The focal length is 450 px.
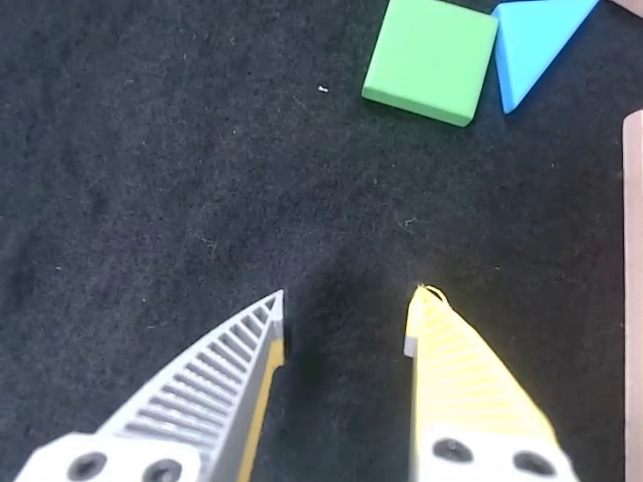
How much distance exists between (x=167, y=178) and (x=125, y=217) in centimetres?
1.8

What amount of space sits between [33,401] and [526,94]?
0.587 feet

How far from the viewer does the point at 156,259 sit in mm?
140

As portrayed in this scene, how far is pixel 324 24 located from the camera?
0.15 m

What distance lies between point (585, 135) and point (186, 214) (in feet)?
0.42

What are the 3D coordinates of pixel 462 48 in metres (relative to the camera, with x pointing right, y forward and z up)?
(0.043, 0.138, 0.058)

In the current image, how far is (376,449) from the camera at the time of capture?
135 millimetres

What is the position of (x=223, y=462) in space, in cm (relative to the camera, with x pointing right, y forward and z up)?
(-1.7, 8.1, -3.9)

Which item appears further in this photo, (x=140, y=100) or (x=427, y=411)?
(x=140, y=100)

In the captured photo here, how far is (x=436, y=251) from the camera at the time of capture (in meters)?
0.14

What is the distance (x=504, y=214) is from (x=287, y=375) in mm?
83

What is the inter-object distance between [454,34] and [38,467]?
146 millimetres

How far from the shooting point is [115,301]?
0.456 ft

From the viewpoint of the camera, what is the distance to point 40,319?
0.14 meters

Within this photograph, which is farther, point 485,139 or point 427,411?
point 485,139

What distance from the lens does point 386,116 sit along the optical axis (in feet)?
0.48

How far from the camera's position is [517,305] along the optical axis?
139 millimetres

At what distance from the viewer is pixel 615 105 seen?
146mm

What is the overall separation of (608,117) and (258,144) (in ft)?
0.37

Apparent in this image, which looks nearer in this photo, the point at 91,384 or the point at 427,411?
the point at 427,411

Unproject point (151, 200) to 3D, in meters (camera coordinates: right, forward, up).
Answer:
(-0.053, 0.142, 0.013)
